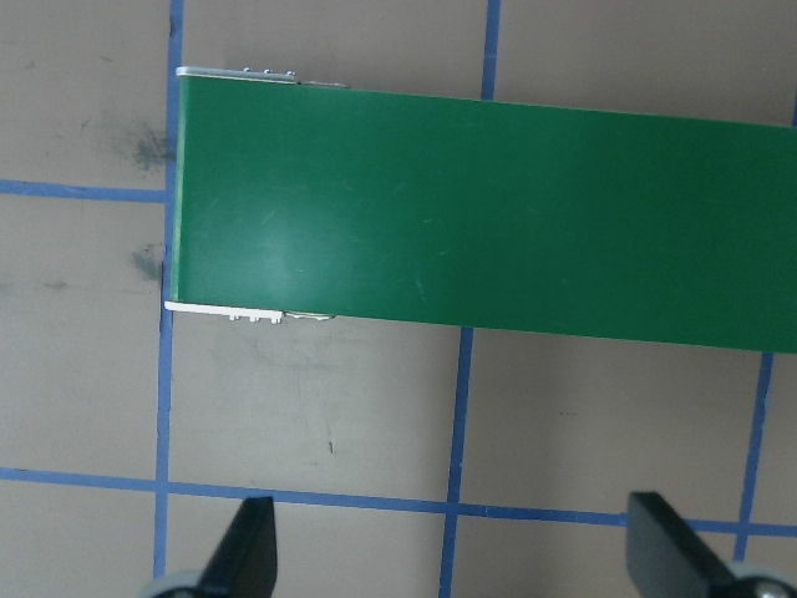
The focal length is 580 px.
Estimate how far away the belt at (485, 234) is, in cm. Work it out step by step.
Actual size ≈ 14.7 cm
Edges: (478, 326), (497, 103)
Apparent size = √((497 − 478)² + (326 − 103)²) = 224 px
Depth = focal length × actual size / apparent size = 580 × 14.7 / 224 = 38.1 cm
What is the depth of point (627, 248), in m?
0.38
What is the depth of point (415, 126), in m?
0.38
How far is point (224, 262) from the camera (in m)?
0.39
